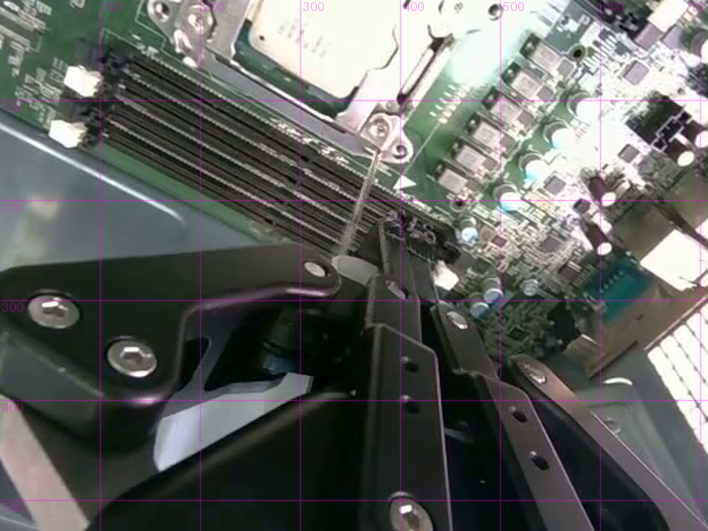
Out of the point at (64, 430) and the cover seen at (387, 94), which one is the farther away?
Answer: the cover seen at (387, 94)
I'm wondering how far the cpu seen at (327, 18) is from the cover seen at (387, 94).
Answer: approximately 3.1 cm
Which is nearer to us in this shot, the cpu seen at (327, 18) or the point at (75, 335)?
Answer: the point at (75, 335)
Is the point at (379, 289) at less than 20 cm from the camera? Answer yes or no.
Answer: yes
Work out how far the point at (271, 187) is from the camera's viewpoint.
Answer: approximately 21.4 cm
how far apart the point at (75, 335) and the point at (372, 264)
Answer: approximately 8.3 cm
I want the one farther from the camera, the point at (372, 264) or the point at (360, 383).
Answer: the point at (372, 264)
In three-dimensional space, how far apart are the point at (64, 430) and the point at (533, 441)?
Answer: approximately 6.9 cm
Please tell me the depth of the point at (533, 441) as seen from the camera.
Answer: approximately 8.8 cm
